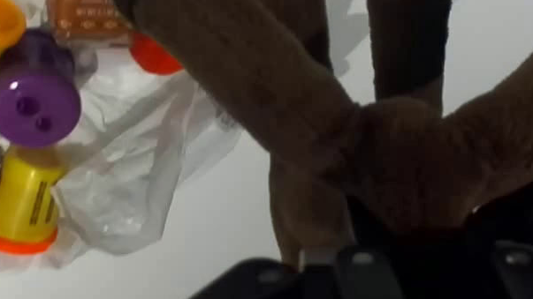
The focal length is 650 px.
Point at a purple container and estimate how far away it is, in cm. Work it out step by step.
Location: (34, 96)
Edge pixels: (34, 29), (34, 146)
Apparent size = 146 - 29 = 117 px
True size ≈ 6.5 cm
Distance from the camera = focal length · true size / apparent size = 650 · 6.5 / 117 = 36.1 cm
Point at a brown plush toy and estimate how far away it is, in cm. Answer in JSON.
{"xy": [411, 160], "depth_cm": 14.4}
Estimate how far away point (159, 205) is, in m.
0.39
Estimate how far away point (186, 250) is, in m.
0.55
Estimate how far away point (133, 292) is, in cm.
54.8
